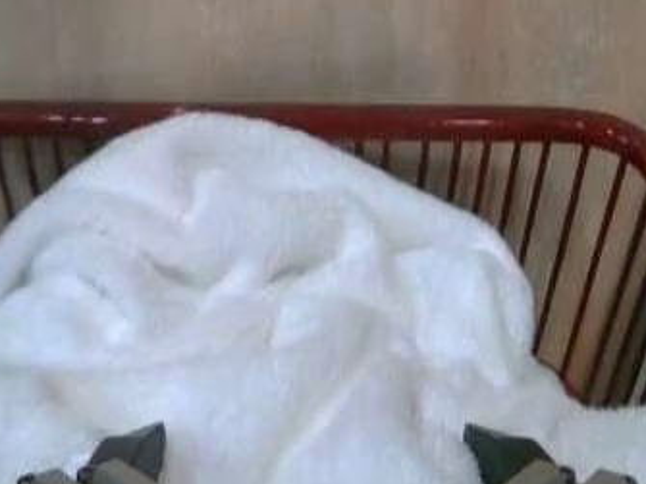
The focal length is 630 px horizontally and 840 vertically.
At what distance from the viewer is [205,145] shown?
1.019ft

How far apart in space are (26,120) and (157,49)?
0.244 feet

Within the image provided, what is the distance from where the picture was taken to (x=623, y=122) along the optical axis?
33.2 cm

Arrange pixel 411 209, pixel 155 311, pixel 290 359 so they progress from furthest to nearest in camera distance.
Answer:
pixel 411 209 > pixel 155 311 > pixel 290 359

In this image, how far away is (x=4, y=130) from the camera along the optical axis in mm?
316

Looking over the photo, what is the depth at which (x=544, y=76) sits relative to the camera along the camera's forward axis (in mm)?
358

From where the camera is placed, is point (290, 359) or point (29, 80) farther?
point (29, 80)

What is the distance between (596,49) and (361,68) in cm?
13.2

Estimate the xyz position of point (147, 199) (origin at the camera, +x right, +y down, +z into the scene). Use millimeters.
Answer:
(-86, -16, 300)

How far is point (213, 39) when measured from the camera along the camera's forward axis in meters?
0.322

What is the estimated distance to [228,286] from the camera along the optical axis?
27.7 centimetres

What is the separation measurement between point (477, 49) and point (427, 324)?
0.430ft

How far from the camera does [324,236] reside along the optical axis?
0.296 metres

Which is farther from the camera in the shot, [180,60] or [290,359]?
[180,60]

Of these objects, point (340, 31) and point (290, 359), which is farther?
point (340, 31)

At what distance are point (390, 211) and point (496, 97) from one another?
9.4 centimetres

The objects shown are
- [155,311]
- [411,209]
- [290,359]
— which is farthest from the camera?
[411,209]

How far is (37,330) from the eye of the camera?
25.9 cm

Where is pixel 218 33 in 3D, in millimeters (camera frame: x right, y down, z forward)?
(-54, -82, 321)

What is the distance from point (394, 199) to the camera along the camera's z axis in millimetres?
315

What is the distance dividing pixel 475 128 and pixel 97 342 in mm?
206

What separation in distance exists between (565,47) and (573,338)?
0.130 metres

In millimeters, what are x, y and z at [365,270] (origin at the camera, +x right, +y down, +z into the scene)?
(19, 9, 283)
